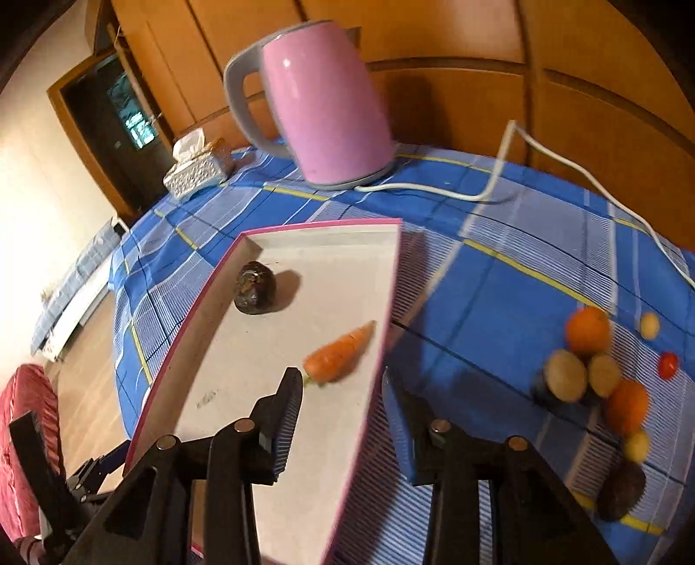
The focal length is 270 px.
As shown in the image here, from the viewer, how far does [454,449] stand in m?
0.065

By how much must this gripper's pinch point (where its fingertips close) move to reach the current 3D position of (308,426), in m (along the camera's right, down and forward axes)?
(-0.023, 0.045, 0.033)

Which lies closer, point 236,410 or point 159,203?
point 236,410

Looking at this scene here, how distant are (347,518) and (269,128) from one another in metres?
0.806

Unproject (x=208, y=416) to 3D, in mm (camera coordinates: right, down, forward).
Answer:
(-109, 92, 184)

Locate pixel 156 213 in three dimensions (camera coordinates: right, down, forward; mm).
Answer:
(-551, -266, 621)

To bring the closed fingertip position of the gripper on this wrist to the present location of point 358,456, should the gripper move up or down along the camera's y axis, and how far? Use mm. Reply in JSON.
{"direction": "down", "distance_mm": 43}

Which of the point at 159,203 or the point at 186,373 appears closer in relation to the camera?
the point at 186,373

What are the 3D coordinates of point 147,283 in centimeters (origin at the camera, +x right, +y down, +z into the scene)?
(-31.8, -3.2, 35.3)

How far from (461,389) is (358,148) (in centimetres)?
28.7

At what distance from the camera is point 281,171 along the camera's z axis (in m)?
0.447

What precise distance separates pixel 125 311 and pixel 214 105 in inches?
28.37

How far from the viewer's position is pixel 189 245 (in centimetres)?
39.4

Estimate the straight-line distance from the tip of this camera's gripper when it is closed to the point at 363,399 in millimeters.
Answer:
45

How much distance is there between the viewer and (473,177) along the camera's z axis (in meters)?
0.282

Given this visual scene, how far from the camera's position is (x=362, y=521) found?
0.118 m

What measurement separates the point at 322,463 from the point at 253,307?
0.140 meters

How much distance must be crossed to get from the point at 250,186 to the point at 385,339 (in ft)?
1.399

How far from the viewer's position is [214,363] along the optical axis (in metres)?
0.216

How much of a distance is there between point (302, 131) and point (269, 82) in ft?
0.274

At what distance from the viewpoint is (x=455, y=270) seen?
21.0cm

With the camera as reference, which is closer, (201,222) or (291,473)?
(291,473)

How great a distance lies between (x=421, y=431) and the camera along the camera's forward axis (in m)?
0.075

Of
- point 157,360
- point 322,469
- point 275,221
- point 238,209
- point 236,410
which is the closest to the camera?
point 322,469

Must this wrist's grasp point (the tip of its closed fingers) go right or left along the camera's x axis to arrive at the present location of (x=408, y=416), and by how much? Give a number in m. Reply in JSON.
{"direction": "right", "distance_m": 0.021}

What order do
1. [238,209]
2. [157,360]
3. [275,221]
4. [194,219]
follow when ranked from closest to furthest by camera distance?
1. [157,360]
2. [275,221]
3. [238,209]
4. [194,219]

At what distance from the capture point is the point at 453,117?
0.309 meters
